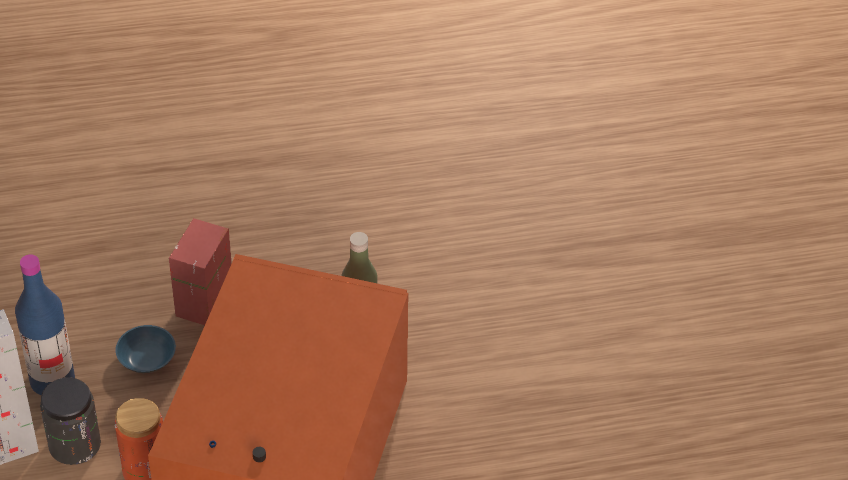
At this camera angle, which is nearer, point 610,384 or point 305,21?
point 610,384

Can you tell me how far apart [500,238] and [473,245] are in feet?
0.170

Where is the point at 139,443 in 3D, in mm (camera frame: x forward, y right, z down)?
(3219, -446, 319)

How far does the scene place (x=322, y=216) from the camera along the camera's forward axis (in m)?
3.719

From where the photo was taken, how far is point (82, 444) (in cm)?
330.8

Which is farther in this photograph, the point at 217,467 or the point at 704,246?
the point at 704,246

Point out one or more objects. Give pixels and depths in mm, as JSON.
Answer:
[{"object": "bowl", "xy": [145, 348], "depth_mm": 3504}, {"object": "jar", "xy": [137, 436], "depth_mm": 3210}]

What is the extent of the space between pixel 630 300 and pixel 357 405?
0.662m

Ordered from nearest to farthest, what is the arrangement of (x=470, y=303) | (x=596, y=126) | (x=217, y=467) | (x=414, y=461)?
(x=217, y=467), (x=414, y=461), (x=470, y=303), (x=596, y=126)

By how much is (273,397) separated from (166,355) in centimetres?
39.5

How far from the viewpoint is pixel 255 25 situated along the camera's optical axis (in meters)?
4.057

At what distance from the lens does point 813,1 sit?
4.129 m

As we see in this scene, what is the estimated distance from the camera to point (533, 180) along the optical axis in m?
3.787

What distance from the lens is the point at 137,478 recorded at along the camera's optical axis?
10.796 feet

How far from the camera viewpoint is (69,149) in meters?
3.823

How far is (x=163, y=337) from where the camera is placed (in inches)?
137.94

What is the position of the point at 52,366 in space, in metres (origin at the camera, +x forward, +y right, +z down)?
(3.381, -0.612, 0.208)

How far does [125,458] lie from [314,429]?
1.136 ft
